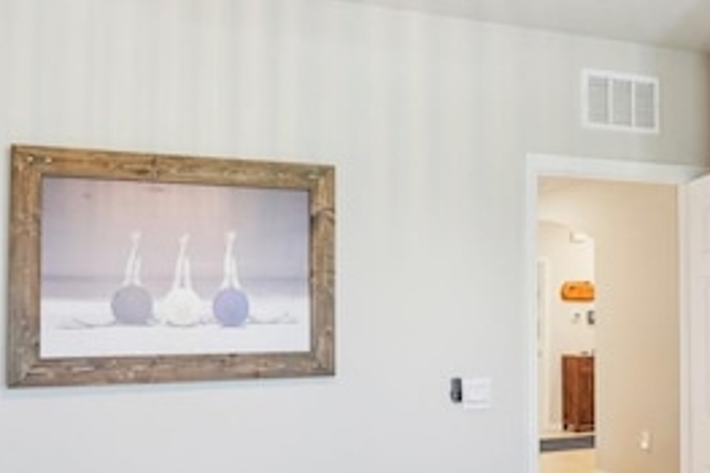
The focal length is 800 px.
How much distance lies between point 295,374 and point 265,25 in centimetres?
118

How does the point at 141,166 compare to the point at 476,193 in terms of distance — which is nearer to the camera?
the point at 141,166

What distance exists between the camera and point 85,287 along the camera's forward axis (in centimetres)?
246

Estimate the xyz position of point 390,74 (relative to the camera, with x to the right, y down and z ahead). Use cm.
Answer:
(13, -58, 292)

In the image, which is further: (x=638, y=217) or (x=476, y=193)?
(x=638, y=217)

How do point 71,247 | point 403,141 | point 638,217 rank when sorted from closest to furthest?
point 71,247, point 403,141, point 638,217

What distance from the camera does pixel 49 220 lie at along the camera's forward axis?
8.00 feet

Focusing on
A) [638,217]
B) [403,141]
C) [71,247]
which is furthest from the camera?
[638,217]

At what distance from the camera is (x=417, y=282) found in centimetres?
288

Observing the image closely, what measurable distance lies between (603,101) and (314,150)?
4.03 ft

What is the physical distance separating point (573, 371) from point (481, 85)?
646cm

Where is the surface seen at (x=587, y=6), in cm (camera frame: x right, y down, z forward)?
(83, -80, 287)

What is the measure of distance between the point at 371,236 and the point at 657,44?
4.83ft

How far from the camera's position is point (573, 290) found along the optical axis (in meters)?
9.00

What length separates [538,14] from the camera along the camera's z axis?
9.72 ft

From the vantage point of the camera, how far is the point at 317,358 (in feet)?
8.82

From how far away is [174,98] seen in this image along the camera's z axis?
2.64 metres

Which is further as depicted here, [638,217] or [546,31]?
[638,217]

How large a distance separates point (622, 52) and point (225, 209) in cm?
174

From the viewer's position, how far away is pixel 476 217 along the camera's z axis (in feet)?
9.79

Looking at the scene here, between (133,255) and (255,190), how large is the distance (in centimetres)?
45

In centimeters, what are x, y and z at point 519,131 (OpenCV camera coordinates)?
(63, -40, 308)

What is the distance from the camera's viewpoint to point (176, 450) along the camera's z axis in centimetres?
253
